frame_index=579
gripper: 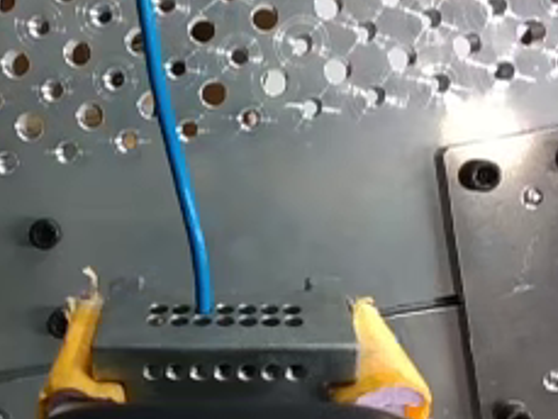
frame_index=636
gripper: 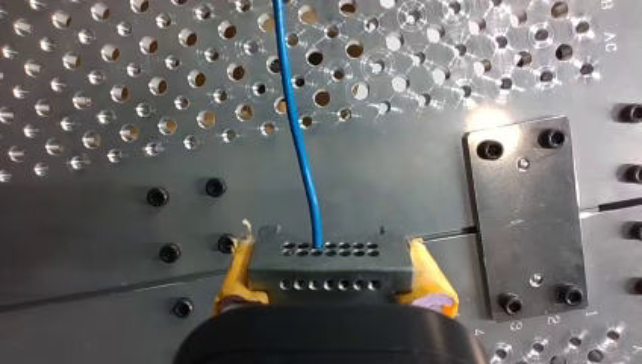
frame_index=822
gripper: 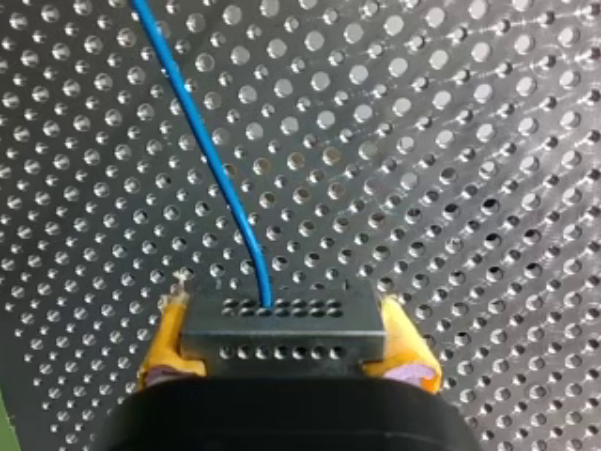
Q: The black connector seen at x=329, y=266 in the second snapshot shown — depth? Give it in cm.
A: 11.1
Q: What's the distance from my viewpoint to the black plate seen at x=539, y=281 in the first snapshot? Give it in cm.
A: 24.1
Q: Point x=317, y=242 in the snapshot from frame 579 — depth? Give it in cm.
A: 24.0
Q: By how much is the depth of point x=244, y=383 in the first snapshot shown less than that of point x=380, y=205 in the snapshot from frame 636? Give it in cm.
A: 13.0
